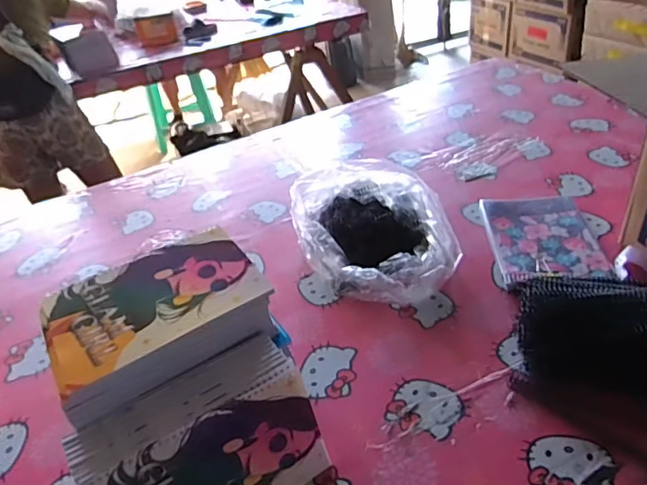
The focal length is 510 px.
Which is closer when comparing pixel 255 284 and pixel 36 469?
pixel 255 284

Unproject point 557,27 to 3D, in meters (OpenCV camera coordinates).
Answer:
(1.124, -1.036, 2.378)

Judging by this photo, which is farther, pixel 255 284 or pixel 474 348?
pixel 474 348

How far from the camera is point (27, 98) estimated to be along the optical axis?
1.609 m

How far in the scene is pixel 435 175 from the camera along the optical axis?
3.283ft

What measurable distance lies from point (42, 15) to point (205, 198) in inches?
48.13

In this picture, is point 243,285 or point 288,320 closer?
point 243,285

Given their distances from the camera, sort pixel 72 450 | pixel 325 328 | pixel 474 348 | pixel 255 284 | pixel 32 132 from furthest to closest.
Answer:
pixel 32 132 → pixel 325 328 → pixel 474 348 → pixel 255 284 → pixel 72 450

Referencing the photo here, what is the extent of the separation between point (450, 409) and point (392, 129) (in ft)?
2.505

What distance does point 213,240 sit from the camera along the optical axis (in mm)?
582

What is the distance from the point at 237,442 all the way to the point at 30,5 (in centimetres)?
184.5

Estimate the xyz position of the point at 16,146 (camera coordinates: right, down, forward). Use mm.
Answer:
(-958, -302, 1628)

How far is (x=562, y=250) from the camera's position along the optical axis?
0.747 meters

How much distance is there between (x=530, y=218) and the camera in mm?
825

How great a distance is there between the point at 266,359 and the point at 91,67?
69.18 inches

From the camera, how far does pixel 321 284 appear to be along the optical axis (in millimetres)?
770

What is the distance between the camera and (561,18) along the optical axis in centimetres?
233.1

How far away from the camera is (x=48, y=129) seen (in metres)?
1.671

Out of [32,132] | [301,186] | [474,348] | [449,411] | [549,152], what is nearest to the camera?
[449,411]

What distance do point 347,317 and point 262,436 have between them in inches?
10.17

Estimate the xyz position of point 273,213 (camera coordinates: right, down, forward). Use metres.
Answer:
(-0.094, -0.054, 0.955)

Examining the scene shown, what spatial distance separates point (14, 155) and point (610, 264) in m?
1.694

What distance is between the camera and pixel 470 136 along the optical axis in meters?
1.108
